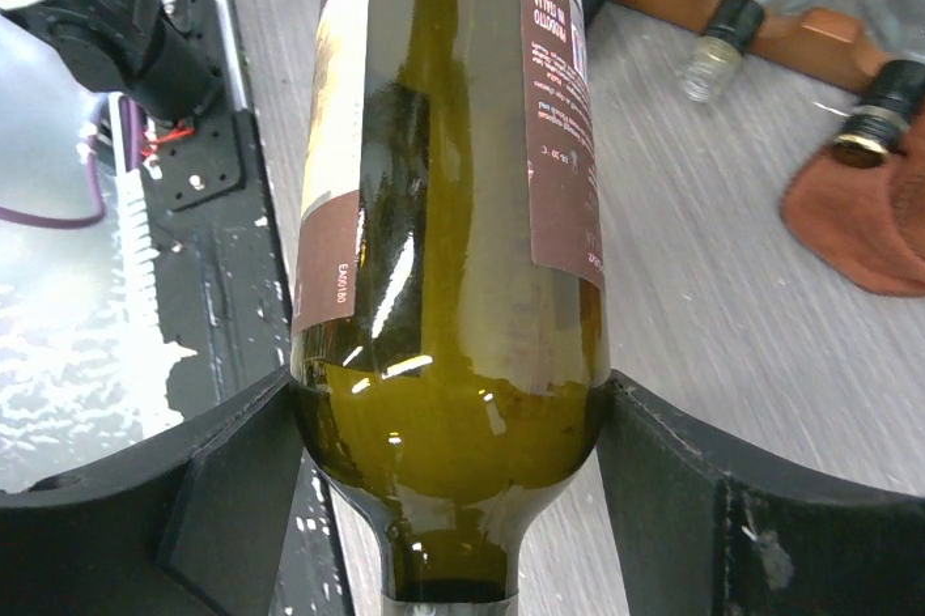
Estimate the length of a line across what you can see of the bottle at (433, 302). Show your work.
Physical size ≈ 6.6 cm
Opposite edges: (295, 302), (603, 302)
Size in the image = 603 - 295 = 308 px
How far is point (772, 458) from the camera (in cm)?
8.5
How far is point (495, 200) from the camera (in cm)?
11.1
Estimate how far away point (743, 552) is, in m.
0.069
